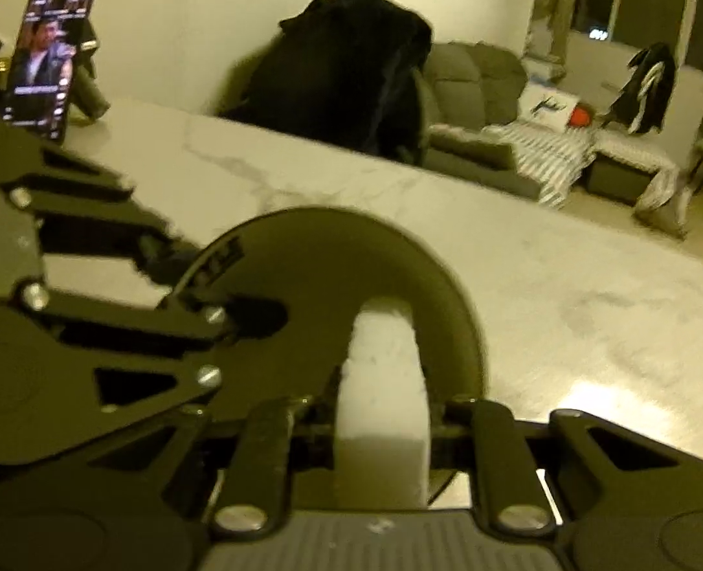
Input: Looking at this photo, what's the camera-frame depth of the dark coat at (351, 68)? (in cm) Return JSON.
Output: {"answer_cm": 110.7}
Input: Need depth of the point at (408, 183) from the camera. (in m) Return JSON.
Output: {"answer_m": 0.527}
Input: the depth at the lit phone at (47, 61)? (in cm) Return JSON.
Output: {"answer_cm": 37.0}
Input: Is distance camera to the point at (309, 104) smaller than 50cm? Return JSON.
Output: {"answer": false}
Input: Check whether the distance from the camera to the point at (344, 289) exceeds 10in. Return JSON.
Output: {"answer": false}
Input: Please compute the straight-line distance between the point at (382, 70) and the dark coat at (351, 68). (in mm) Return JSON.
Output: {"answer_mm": 77}
